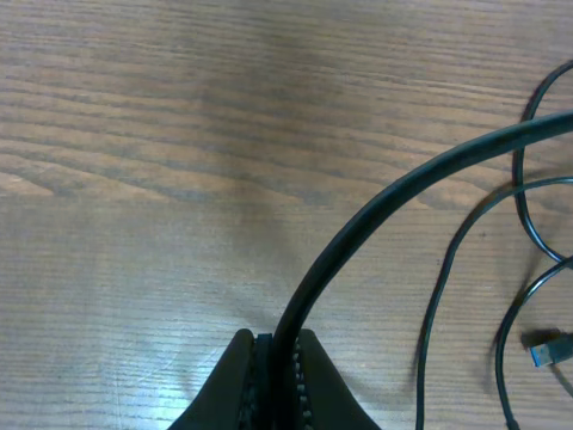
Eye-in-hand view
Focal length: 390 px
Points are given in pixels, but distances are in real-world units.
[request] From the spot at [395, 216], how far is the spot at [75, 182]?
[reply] Approximately 21.2cm.
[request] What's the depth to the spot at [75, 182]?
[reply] Approximately 24.4cm.
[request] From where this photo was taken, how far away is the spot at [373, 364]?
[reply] Approximately 25.2cm.
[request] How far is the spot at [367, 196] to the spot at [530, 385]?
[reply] Approximately 16.8cm.
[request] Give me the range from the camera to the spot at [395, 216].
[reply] Approximately 26.6cm.
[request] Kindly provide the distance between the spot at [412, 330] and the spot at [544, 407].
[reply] Approximately 10.5cm.
